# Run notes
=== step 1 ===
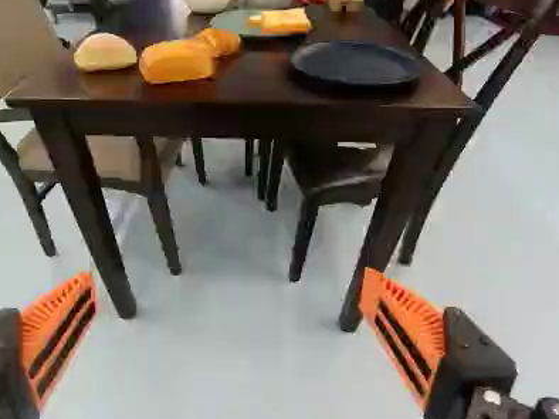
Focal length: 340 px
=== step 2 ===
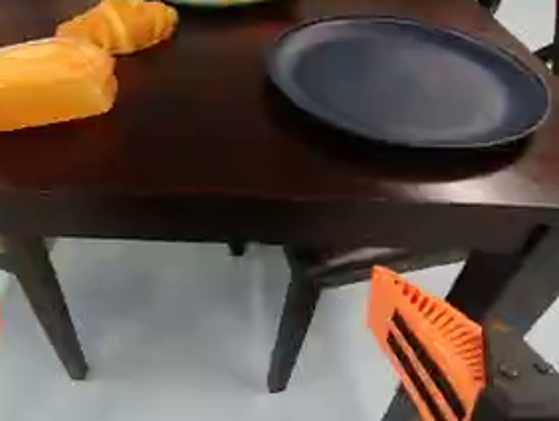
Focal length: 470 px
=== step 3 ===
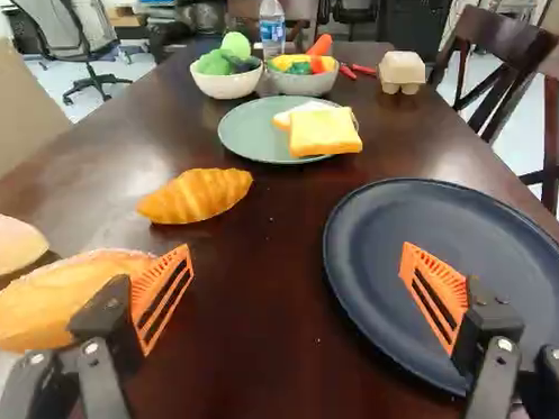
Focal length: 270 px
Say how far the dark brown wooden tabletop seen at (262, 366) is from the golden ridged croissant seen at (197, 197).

approximately 19.7 centimetres

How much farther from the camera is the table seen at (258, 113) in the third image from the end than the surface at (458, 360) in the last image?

43.9 centimetres

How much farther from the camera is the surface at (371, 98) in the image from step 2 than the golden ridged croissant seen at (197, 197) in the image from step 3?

12.7 centimetres

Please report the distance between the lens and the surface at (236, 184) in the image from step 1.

approximately 150.4 centimetres

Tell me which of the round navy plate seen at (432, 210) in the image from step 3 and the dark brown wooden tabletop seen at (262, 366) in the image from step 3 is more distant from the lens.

the round navy plate

